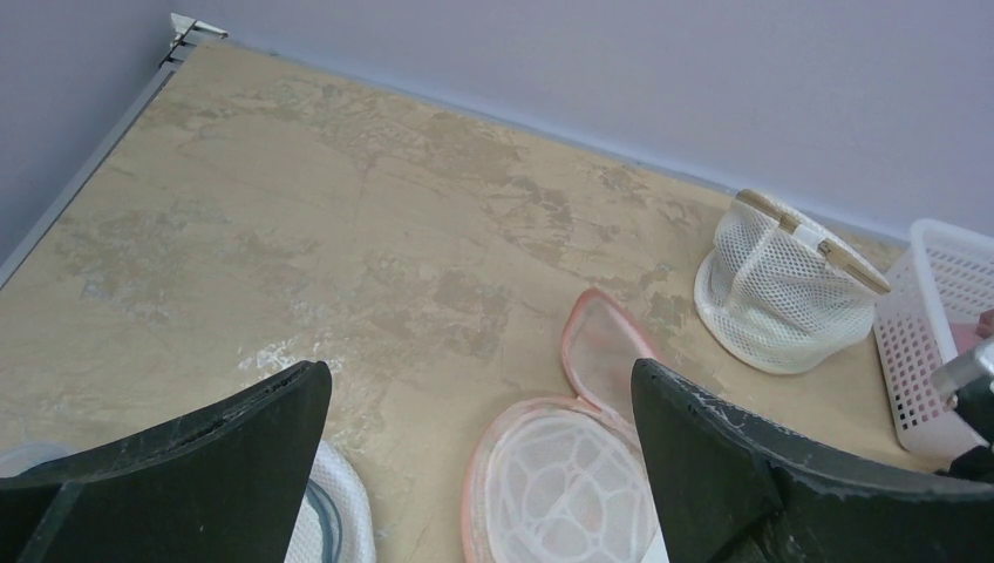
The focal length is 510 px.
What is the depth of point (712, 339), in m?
0.52
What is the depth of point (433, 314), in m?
0.46
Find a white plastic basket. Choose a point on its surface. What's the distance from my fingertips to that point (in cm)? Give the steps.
Where the fingertips would meet: at (479, 368), depth ≈ 14.8 cm
White plastic basket: at (961, 252), depth ≈ 54.9 cm
Forward = object depth - fingertip depth = 54.9 - 14.8 = 40.1 cm
Right of the fingertips ≈ 51.0 cm
Down from the fingertips ≈ -6.1 cm
Distance = sqrt(forward^2 + right^2 + down^2) = sqrt(40.1^2 + 51.0^2 + (-6.1)^2) = 65.2 cm
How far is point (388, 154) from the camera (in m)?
0.54
